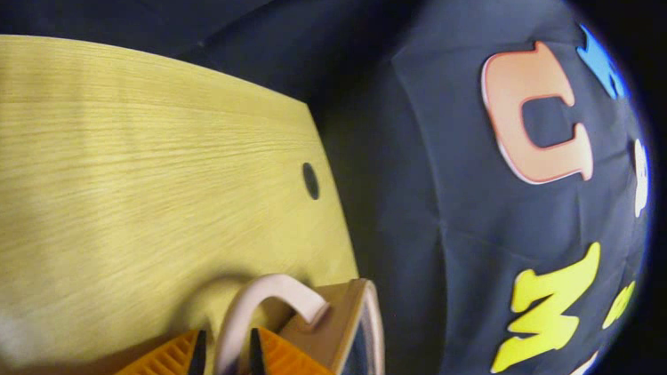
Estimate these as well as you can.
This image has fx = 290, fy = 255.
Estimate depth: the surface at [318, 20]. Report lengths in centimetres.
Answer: Somewhere near 38.5 centimetres.
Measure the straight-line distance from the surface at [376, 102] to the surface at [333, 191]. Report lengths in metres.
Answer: About 0.172 metres apart.
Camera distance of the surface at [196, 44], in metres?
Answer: Roughly 0.392 metres.
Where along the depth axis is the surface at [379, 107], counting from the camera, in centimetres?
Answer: About 42.2 centimetres.
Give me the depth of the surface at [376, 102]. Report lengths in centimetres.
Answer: About 42.0 centimetres from the camera.
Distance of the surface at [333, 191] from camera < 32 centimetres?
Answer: No.
